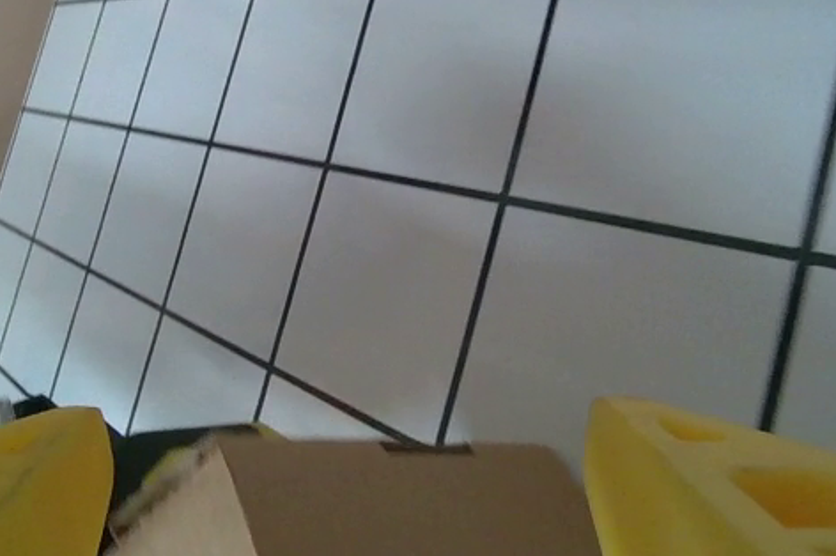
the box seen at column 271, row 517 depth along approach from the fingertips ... 0.02m.
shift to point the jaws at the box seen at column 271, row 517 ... 0.01m to the left, 0.04m down.
